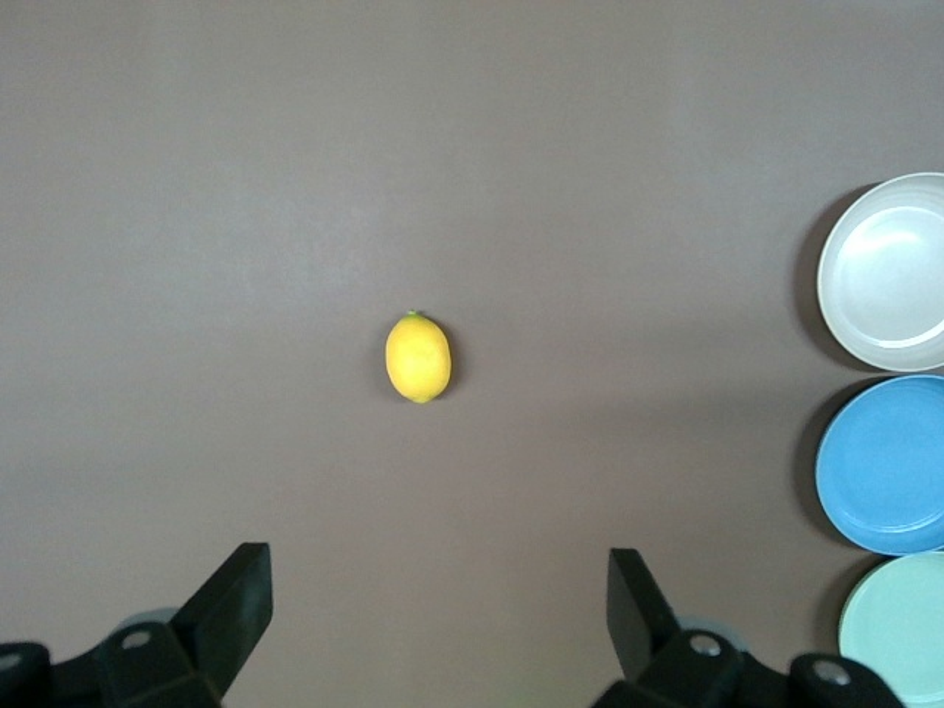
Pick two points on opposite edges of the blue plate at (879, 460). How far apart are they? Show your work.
True span ≈ 17.7 cm
Opposite edges: (879, 384), (879, 552)
Apparent span = 552 - 384 = 168 px
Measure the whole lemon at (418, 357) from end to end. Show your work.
True span ≈ 8.4 cm
Opposite edges: (418, 314), (418, 401)
Apparent span = 401 - 314 = 87 px
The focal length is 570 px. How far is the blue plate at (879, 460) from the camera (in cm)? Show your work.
Depth = focal length · true span / apparent span = 570 · 17.7 / 168 = 60.1 cm
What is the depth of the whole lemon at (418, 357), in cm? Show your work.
Depth = focal length · true span / apparent span = 570 · 8.4 / 87 = 55.0 cm
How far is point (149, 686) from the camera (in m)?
0.10
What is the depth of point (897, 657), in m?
0.61
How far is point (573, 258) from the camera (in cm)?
56.6
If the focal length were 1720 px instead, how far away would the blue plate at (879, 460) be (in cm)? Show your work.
Depth = focal length · true span / apparent span = 1720 · 17.7 / 168 = 181.2 cm
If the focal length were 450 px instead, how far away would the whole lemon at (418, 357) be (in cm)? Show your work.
Depth = focal length · true span / apparent span = 450 · 8.4 / 87 = 43.4 cm
